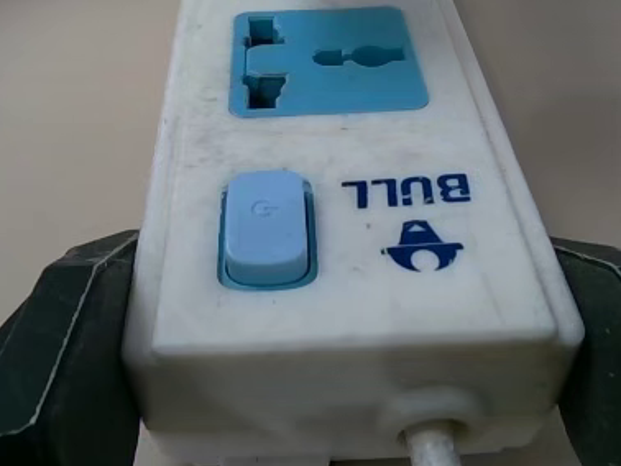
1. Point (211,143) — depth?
3.8 inches.
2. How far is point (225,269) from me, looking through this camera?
3.2 inches.
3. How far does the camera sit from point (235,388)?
3.1 inches.
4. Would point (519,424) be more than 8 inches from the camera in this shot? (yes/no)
No.
